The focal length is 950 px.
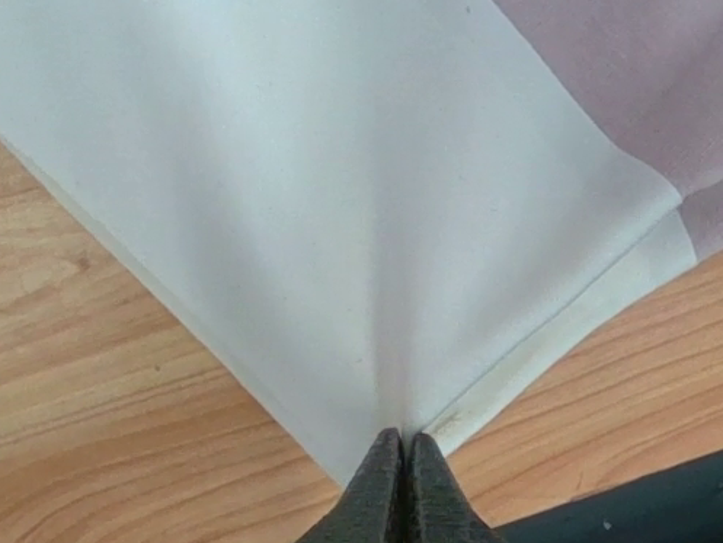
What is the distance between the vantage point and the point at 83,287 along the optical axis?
0.581 feet

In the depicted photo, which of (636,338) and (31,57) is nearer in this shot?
(31,57)

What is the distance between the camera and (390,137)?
0.171 metres

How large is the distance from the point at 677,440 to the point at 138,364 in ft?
0.370

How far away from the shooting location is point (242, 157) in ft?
0.554

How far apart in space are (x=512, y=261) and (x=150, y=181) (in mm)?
66

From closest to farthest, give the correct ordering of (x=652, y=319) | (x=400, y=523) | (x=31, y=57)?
(x=400, y=523), (x=31, y=57), (x=652, y=319)

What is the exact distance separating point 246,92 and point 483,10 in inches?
1.74

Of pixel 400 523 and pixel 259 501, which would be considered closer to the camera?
pixel 400 523

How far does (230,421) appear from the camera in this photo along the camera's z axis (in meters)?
0.187

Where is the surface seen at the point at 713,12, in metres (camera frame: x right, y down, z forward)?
(0.064, -0.047, 0.171)

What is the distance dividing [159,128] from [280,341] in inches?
1.69

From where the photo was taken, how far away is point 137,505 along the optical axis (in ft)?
0.620

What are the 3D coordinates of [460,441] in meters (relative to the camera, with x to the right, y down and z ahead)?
(0.019, 0.033, 0.181)

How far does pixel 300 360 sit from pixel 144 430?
0.036 m

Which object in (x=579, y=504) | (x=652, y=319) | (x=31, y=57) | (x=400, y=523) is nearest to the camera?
(x=400, y=523)

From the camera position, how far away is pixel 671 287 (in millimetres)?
189

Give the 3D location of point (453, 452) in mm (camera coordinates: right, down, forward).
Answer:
(19, 38, 193)

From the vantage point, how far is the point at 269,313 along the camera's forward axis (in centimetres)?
17.3

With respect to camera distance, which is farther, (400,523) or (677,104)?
(677,104)

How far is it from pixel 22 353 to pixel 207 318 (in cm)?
3.6

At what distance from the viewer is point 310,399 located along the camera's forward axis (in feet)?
0.573

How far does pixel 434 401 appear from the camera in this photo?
6.70 inches
